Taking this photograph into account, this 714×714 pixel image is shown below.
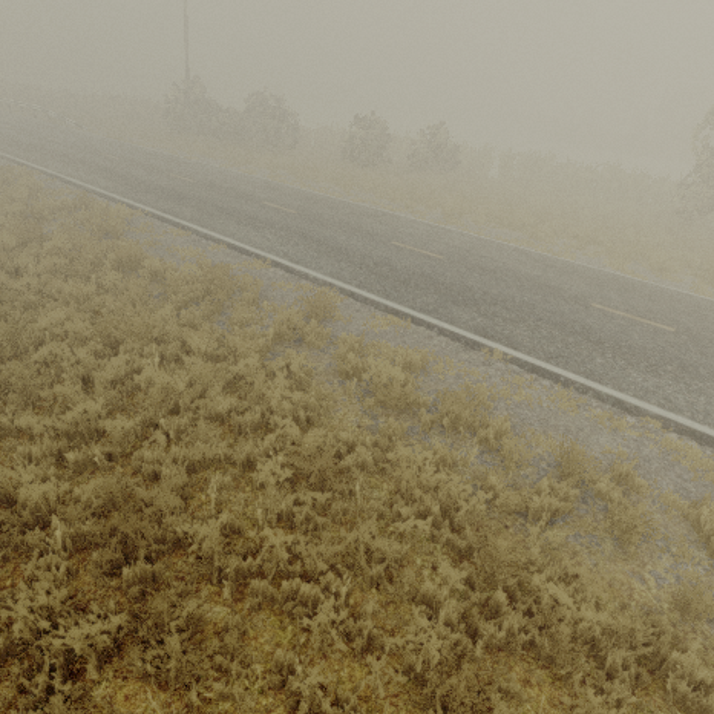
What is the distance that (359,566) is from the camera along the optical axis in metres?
5.28

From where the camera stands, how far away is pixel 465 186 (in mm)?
24020

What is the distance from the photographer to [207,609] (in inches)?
176

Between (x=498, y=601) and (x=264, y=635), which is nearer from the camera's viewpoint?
(x=264, y=635)

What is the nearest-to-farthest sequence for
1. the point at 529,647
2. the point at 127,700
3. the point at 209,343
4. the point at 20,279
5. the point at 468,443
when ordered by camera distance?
the point at 127,700, the point at 529,647, the point at 468,443, the point at 209,343, the point at 20,279

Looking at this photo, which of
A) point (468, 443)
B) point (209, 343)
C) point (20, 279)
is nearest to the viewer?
point (468, 443)

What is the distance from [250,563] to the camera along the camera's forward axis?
5.09m

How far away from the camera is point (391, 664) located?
4.66 meters

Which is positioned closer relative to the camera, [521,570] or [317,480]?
[521,570]

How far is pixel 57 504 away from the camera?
5.56m

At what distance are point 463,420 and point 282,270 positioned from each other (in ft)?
23.7

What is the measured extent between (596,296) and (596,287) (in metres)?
0.78

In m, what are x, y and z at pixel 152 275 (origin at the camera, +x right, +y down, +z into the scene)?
(-4.88, -1.95, 11.41)

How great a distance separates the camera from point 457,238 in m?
16.3

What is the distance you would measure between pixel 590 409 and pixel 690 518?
230 centimetres

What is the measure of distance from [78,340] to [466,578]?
7442 millimetres

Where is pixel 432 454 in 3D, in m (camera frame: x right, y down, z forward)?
(1.05, 1.36, 6.93)

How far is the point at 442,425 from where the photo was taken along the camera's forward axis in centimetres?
770

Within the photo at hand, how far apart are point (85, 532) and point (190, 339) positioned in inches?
154

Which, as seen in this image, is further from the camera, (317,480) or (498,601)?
(317,480)

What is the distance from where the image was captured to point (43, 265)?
11551 millimetres

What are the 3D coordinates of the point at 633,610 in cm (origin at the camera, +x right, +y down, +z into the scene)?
(295, 272, 543)
